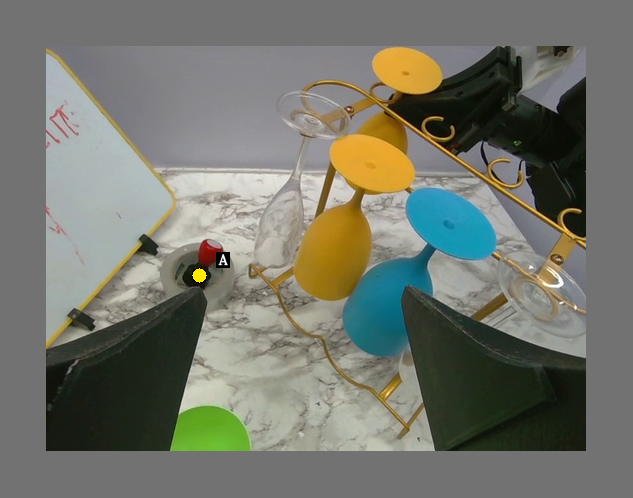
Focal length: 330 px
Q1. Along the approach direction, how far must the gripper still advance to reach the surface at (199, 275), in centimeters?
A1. 22.4

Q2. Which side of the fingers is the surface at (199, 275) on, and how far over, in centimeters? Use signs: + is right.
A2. -17.9

